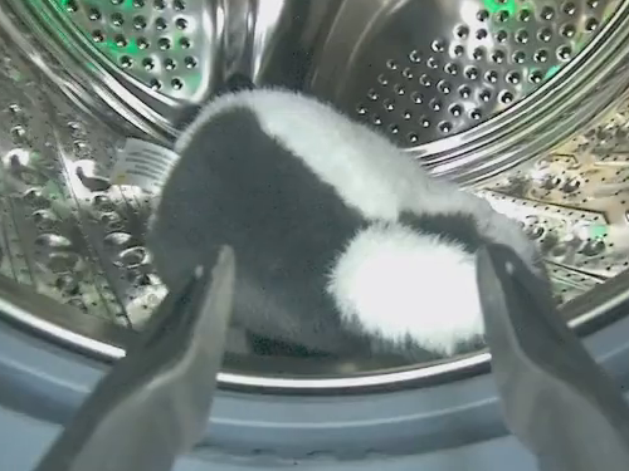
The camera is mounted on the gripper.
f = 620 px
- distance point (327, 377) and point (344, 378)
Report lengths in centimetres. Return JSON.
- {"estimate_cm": 0.6}
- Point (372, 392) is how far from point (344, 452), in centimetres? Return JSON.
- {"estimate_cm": 2.6}
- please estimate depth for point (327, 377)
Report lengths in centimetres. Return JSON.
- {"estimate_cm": 23.4}
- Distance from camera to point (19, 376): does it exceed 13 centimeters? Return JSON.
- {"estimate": true}
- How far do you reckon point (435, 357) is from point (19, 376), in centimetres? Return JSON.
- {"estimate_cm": 14.7}
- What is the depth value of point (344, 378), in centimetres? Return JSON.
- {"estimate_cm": 23.3}
